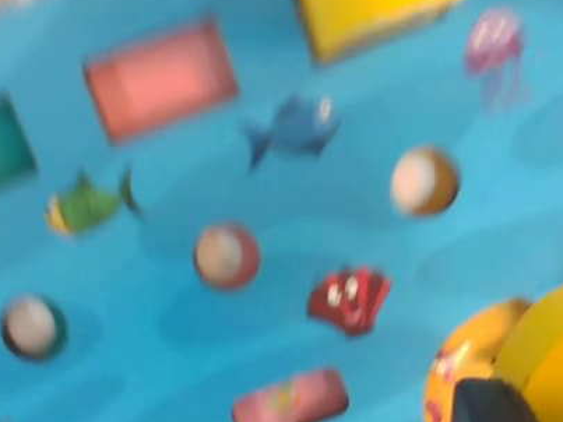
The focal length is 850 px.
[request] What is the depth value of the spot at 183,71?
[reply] 15.6 cm.
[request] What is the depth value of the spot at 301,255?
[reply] 15.9 cm.
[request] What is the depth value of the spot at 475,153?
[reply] 15.6 cm.
